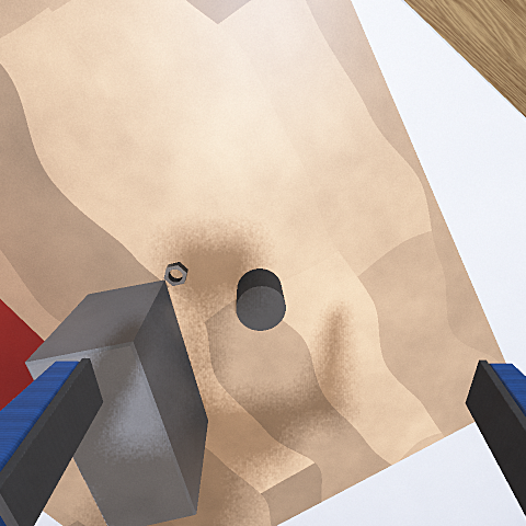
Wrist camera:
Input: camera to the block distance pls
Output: ~18.2 centimeters
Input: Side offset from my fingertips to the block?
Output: 7.2 centimeters left
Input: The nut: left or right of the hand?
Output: left
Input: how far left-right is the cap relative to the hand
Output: 1.6 centimeters left
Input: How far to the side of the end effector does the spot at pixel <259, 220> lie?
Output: 1.8 centimeters left
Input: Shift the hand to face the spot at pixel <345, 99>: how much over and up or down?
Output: 3.4 centimeters right, 6.4 centimeters up
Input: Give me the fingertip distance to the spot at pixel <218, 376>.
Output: ~18.1 centimeters
